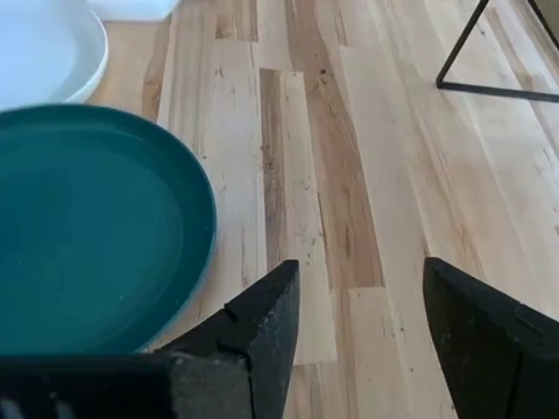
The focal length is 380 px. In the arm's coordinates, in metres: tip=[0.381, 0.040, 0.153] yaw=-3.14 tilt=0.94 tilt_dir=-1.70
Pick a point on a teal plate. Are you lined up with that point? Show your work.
Teal plate: pixel (83, 217)
Spot straight below the gripper: (298, 373)
Error right in the image ~ -0.155 m
Error up in the image ~ 0.092 m
Image right, in the arm's axes = (cos(yaw), sin(yaw)) = (cos(-3.14), sin(-3.14)) = (-1.000, -0.002)
Image up, in the arm's axes = (-sin(yaw), cos(yaw)) = (0.002, -1.000)
Move = error right * image right + error up * image up = -0.155 * (-1.000, -0.002) + 0.092 * (0.002, -1.000) = (0.155, -0.092) m
Target = tip + move = (0.381, 0.040) + (0.155, -0.092) = (0.536, -0.052) m
Length of the move = sqrt(0.155**2 + (-0.092)**2) = 0.180 m
Lined up (within 0.02 m)? 0.180 >= 0.02, so no
